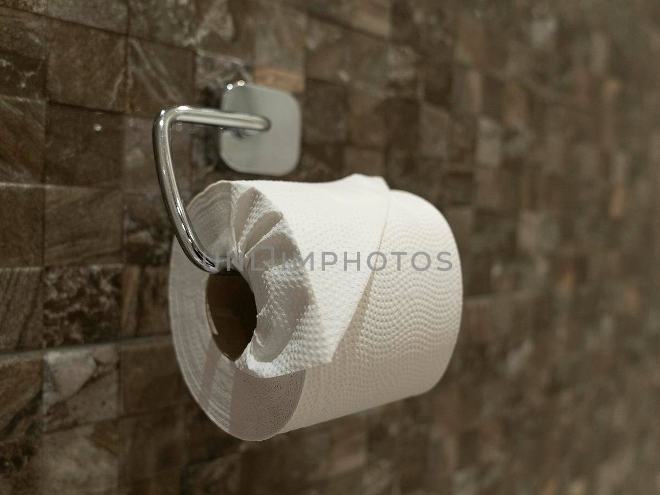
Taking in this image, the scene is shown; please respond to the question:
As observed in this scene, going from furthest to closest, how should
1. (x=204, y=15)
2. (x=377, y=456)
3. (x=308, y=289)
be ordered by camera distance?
(x=377, y=456) → (x=204, y=15) → (x=308, y=289)

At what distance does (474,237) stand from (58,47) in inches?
18.9

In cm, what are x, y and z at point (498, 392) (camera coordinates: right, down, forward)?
(21, 19, 78)

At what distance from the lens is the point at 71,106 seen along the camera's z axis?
404mm

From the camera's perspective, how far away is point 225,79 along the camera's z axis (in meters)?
0.48

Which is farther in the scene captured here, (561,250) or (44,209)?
(561,250)

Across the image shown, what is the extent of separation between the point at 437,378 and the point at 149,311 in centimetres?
22

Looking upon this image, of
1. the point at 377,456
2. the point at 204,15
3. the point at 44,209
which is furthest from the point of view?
the point at 377,456

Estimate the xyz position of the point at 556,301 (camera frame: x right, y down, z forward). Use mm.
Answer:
(315, 75, 853)

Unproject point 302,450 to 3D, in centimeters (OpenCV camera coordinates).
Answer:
(-3, 19, 57)

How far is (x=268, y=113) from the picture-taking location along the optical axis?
19.3 inches

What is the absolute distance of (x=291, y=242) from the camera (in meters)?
0.32

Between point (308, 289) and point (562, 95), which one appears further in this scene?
point (562, 95)

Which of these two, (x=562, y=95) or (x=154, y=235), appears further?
(x=562, y=95)

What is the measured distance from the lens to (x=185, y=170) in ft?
1.51

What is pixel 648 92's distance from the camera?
1.02 m

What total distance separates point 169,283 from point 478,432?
0.50m

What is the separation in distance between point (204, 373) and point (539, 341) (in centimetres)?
57

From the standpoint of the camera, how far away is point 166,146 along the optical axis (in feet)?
1.22

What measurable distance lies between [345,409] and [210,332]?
3.9 inches

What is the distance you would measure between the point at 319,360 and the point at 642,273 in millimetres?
914

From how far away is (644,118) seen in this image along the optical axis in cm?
102

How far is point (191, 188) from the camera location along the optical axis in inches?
18.3
